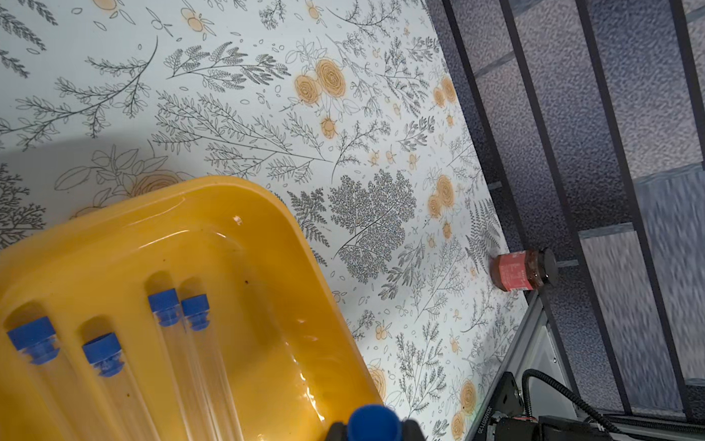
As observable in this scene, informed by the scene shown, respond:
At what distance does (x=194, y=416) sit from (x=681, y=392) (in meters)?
0.775

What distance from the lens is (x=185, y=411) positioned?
21.6 centimetres

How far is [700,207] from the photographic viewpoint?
18.13 inches

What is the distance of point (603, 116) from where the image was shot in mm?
501

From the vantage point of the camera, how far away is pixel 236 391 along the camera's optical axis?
0.789ft

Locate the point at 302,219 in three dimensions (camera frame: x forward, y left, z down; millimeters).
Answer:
(312, 44, 0)

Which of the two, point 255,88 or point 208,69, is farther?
point 255,88

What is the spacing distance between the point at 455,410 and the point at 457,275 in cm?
16.2

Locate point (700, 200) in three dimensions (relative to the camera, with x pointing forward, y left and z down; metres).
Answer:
(0.458, -0.493, -0.026)

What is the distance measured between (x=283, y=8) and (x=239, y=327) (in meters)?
0.285

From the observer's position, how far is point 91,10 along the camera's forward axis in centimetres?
23.6

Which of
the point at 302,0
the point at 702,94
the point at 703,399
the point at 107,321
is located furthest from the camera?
the point at 703,399

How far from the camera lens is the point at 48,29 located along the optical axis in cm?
21.8

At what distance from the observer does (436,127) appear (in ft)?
1.662

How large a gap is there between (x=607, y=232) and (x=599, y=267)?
0.210ft

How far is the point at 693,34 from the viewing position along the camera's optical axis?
16.41 inches

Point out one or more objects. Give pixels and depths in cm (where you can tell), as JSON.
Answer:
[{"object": "tray", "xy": [116, 235]}, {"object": "test tubes", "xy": [142, 439], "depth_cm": 19.8}, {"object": "jar", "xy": [524, 270], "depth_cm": 48.7}]
